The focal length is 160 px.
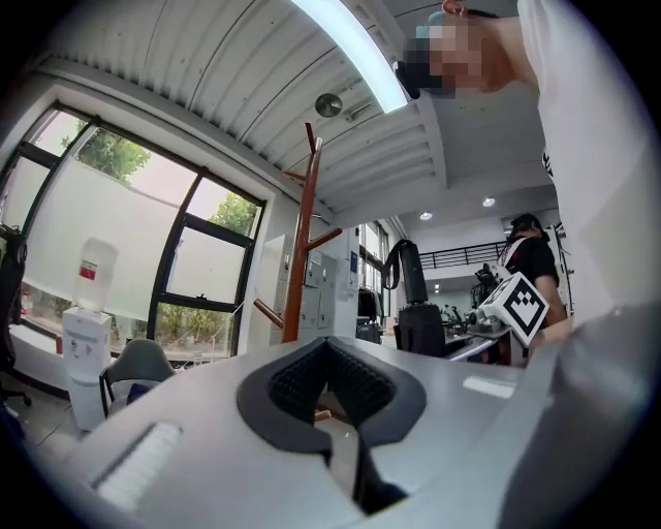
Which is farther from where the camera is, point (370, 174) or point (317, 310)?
point (370, 174)

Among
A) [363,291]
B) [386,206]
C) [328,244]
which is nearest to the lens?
[386,206]

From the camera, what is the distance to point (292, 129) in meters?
1.39

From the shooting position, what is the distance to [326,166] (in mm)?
1910

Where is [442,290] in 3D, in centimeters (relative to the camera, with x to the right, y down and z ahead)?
(550.9, 137.6, 644.0)

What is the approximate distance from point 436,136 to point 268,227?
2139 millimetres

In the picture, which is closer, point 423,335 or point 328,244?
point 423,335

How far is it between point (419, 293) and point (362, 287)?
428.1cm

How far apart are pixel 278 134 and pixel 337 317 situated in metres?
2.38

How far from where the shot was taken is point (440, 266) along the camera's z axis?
6551 mm

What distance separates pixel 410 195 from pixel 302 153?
1.62 metres

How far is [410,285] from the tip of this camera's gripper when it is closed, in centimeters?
15.5

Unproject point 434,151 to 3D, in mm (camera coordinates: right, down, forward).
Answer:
(1165, -1215, 1294)

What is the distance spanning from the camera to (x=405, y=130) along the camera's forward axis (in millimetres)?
1270

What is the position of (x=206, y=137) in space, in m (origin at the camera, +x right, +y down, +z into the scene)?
(-1.324, -1.356, 1.159)

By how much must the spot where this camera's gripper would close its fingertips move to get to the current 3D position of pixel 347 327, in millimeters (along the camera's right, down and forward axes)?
(282, 900, 2070)

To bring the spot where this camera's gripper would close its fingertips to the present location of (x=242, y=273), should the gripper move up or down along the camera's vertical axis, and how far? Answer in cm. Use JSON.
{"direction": "down", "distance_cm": 8.4}

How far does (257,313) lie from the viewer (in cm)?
144.8

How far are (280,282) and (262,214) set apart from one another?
4.014 ft

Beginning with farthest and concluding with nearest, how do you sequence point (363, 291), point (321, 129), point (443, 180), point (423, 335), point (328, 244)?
point (363, 291) → point (328, 244) → point (443, 180) → point (321, 129) → point (423, 335)

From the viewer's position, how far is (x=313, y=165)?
0.41 metres

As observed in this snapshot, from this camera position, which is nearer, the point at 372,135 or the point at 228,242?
the point at 372,135

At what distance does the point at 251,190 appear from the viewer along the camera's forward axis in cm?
193.1

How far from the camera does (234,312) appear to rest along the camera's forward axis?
164.4cm

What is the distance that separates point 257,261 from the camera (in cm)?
176.7

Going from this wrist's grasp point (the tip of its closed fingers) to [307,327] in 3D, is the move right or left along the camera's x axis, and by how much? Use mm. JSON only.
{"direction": "left", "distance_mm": 225}

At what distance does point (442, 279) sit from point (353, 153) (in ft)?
23.13
